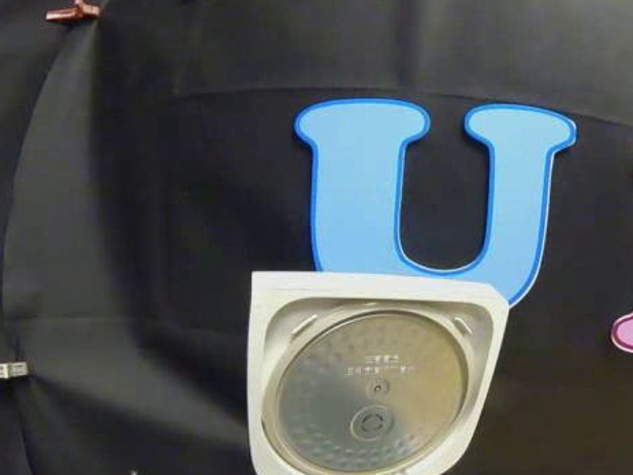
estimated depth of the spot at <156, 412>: 67.6 cm
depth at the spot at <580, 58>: 44.5 cm
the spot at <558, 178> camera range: 46.6 cm
